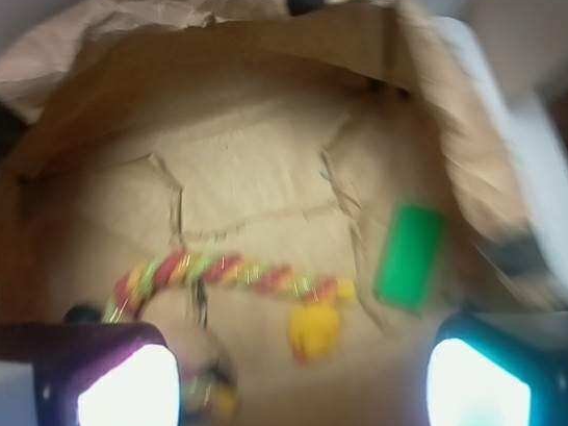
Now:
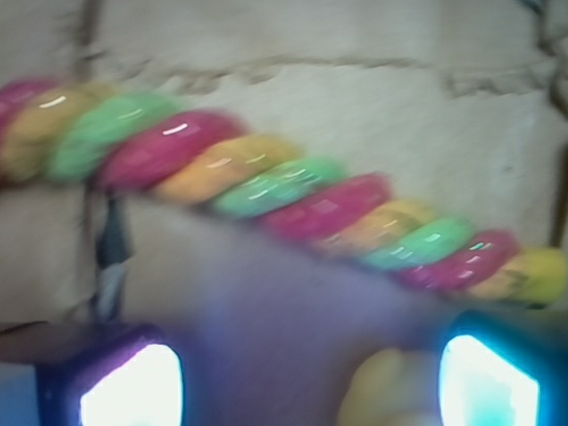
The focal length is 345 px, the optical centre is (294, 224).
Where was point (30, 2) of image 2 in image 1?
[154, 219]
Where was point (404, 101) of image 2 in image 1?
[290, 224]
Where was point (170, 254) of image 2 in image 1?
[223, 295]
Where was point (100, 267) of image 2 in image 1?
[200, 305]
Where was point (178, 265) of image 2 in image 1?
[227, 298]
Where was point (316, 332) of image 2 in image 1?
[279, 310]
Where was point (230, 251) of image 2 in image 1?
[243, 289]
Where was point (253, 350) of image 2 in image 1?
[259, 322]
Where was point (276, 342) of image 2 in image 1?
[266, 317]
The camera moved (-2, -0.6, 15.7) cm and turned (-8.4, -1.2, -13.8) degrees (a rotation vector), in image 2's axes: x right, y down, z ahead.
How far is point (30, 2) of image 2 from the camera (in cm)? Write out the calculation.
Same point in image 1: (154, 219)
Lens distortion: too large to triangulate
Depth by eye ~ 7.5 cm
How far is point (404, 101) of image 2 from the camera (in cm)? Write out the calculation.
Same point in image 1: (290, 224)
Lens distortion: small
With the camera's turn undone = (290, 224) rotated by (8.4, 1.2, 13.8) degrees = (303, 173)
Disparity in x = 303 - 404 = -101 px
Pixels from centre = 303 - 294 = 9 px
Depth = (focal length * move right - pixels from centre * move ahead) / disparity = (345 * (-2) - 9 * 15.7) / (-101) = (-690 - 141.3) / (-101) = -831.3 / (-101) = 8.2 cm
